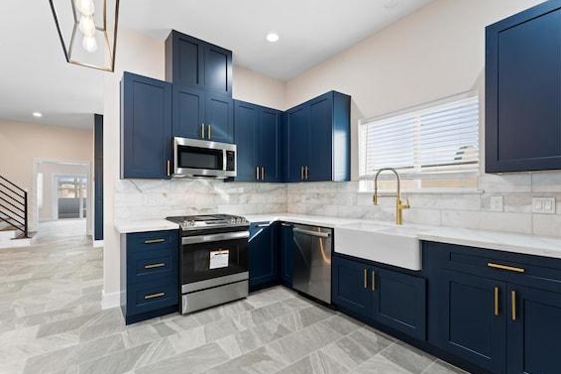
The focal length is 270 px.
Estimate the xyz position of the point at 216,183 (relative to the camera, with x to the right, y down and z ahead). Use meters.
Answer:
(-0.87, -0.05, 3.61)

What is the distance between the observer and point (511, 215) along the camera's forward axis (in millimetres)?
2076

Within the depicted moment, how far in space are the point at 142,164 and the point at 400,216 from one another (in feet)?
8.85

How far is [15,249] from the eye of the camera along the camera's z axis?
561 cm

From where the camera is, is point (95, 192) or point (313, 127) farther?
point (95, 192)

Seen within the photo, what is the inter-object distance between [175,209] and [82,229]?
7127mm

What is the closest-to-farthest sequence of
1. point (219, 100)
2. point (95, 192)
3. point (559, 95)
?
point (559, 95)
point (219, 100)
point (95, 192)

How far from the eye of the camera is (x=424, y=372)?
1.81 m

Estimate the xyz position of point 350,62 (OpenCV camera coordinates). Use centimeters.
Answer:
(87, -155, 342)

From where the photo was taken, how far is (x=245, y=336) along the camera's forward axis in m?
2.26

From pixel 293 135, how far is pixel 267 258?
172 centimetres

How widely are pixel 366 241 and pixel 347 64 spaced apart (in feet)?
7.60

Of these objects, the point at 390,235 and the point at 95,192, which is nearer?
the point at 390,235

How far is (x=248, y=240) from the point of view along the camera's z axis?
308cm

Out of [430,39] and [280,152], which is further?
[280,152]

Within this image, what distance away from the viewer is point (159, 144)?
2904 mm

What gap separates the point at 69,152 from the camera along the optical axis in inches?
300

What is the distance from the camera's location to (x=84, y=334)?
2.28 metres

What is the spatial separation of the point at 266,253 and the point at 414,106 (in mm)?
2312

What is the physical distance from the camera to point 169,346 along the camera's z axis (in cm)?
211

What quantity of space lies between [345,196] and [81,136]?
813cm

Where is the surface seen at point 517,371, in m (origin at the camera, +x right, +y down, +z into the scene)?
(1.39, 1.08, 1.56)

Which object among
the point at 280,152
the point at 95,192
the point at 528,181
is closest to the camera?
the point at 528,181
